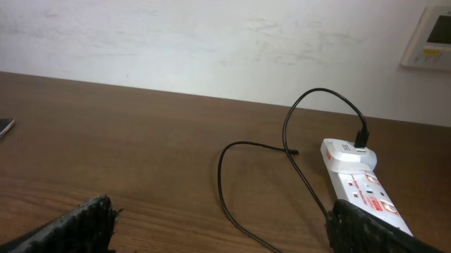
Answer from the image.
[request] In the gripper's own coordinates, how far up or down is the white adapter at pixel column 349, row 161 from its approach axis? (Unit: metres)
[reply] 0.118 metres down.
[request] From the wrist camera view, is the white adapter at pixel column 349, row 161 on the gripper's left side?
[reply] No.
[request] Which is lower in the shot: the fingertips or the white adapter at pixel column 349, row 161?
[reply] The fingertips.
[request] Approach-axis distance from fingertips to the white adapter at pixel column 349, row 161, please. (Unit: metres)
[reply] Around 0.214 metres.
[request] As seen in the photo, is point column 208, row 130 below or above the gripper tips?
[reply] Above.
